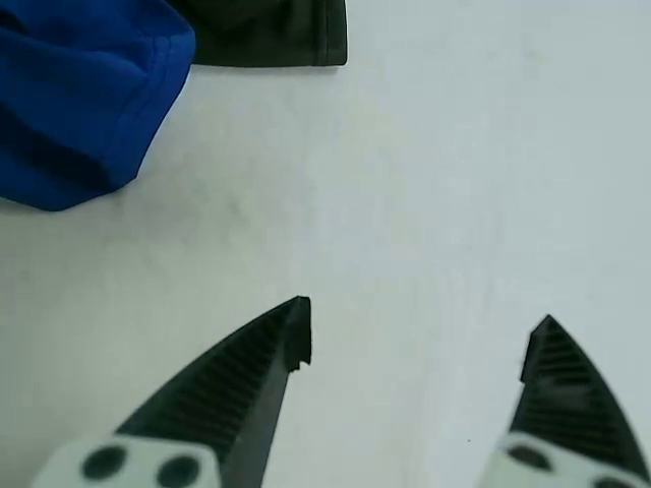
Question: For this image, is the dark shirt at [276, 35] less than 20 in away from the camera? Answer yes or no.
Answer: yes

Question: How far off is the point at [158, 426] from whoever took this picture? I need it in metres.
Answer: roughly 0.082 m

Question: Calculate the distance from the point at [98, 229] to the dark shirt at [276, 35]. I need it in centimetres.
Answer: roughly 14.2 cm

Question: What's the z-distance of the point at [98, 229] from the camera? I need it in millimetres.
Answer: roughly 235 mm

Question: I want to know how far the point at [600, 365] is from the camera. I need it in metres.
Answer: roughly 0.260 m

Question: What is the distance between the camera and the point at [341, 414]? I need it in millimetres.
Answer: roughly 238 mm

